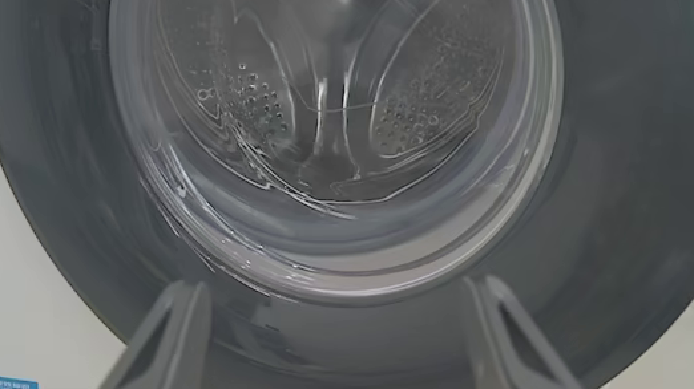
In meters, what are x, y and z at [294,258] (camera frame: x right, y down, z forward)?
(-0.041, 0.053, 0.530)

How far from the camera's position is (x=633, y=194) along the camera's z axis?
1.181 feet

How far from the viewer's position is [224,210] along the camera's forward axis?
1.746 ft

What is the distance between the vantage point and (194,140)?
53.0 cm

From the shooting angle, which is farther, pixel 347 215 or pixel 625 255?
pixel 347 215

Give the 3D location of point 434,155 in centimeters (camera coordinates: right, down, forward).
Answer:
(7.2, -3.1, 53.2)

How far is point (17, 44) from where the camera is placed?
465 millimetres

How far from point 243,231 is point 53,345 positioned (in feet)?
0.717

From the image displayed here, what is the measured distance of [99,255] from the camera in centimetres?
50.2

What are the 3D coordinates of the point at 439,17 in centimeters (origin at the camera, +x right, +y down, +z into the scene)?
(7.0, -13.1, 49.0)

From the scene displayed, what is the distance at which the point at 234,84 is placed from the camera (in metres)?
0.544

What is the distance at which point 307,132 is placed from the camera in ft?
1.819

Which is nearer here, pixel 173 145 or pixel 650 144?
pixel 650 144

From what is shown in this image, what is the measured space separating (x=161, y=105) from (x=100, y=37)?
68 mm

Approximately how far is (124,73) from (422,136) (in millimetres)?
240

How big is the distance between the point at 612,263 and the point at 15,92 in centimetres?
42.7

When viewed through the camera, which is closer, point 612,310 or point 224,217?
point 612,310

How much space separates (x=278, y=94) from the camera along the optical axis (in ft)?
1.792

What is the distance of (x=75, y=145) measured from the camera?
0.494m

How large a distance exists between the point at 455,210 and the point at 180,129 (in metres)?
0.230

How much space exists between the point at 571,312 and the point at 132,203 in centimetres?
33.2
